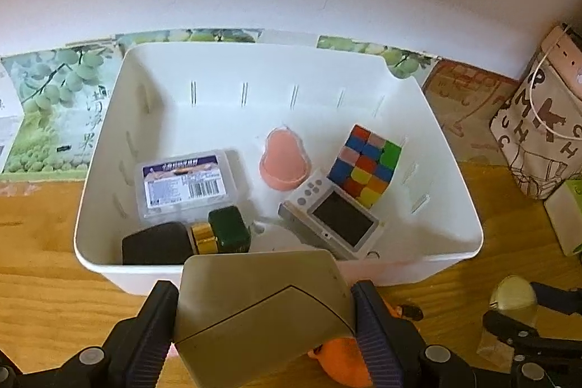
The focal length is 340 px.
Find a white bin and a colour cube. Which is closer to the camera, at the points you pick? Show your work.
White bin: pixel (181, 98), depth ~ 37.6 cm
Colour cube: pixel (364, 167), depth ~ 29.7 cm
Compare the depths: 29.7 < 37.6
Closer: colour cube
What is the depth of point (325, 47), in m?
0.338
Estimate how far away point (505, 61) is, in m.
0.348
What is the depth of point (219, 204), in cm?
28.6
